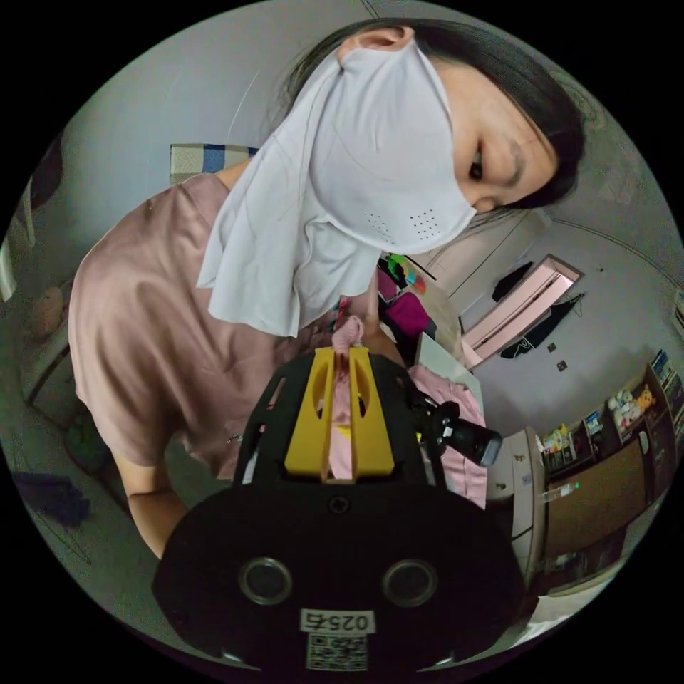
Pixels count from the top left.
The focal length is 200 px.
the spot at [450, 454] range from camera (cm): 55.5
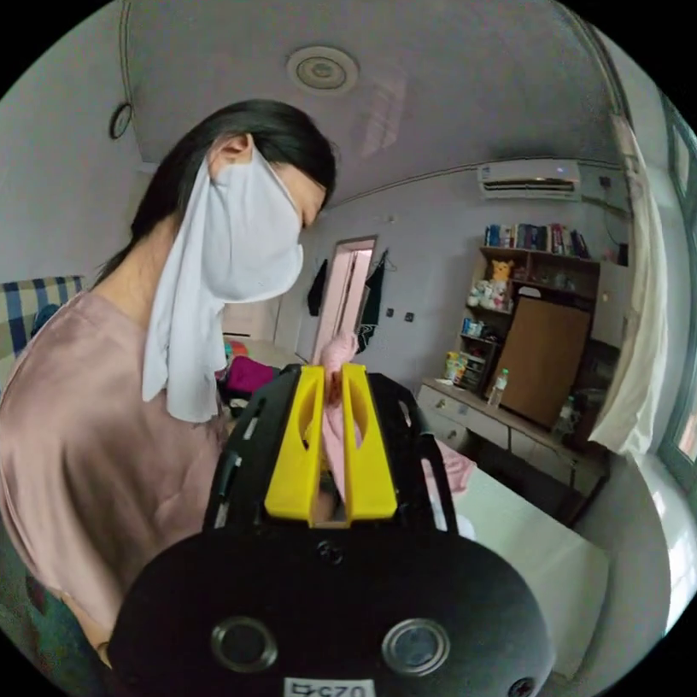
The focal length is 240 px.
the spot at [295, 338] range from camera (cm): 402.1
